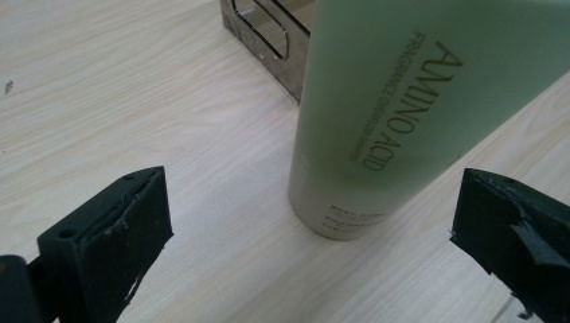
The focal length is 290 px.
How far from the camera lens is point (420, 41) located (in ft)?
0.219

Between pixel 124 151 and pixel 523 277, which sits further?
pixel 124 151

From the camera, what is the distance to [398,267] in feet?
0.670

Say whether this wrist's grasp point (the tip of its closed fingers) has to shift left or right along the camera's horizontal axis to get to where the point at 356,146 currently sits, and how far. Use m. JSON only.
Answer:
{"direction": "right", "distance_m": 0.017}

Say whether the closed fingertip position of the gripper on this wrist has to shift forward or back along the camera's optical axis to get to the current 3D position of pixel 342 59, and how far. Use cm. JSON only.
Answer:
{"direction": "back", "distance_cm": 2.5}

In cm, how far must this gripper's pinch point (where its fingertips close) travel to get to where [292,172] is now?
7.3

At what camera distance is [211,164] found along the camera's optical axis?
234 millimetres

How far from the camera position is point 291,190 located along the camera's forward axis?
20.6 centimetres

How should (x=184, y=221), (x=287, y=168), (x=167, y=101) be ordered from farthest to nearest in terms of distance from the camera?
(x=167, y=101) → (x=287, y=168) → (x=184, y=221)

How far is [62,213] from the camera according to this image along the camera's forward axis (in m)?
0.210

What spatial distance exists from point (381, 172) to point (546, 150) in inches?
9.48

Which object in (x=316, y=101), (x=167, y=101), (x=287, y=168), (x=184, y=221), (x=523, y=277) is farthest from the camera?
(x=167, y=101)

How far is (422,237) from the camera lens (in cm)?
21.5

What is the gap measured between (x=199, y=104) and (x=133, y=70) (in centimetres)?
7.7

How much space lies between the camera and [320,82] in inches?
4.16

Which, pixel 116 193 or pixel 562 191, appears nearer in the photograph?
pixel 116 193

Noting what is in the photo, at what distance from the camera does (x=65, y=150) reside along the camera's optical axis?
0.768 feet

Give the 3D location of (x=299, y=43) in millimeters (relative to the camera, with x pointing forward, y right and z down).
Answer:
(216, 10, -87)

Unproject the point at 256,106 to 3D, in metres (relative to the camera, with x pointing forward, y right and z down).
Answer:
(0.263, -0.026, -0.049)

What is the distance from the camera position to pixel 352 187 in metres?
0.134

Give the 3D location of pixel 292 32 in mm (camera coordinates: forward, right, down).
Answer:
(214, 5, -95)

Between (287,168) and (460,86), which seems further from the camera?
(287,168)

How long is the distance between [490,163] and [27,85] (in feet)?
1.363

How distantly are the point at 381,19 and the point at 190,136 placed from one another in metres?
0.204

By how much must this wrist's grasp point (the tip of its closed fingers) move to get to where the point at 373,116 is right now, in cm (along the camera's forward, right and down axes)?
(-2.0, 1.9, -2.2)

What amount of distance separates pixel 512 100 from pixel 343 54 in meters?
0.047

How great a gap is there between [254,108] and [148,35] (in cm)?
14.5
